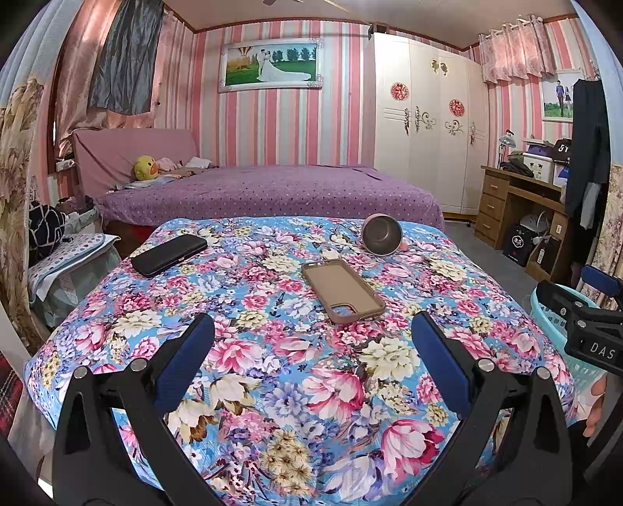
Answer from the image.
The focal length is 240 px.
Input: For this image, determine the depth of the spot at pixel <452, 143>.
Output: Approx. 222.5 cm
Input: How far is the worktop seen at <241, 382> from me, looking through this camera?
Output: Approx. 18.9 cm
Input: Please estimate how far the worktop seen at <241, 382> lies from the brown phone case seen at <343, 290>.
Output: Approx. 18.9 cm
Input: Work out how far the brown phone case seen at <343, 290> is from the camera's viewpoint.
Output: Approx. 33.1 cm
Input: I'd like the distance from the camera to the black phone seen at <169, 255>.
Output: Approx. 38.5 cm
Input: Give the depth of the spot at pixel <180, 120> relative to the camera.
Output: Approx. 241.9 cm
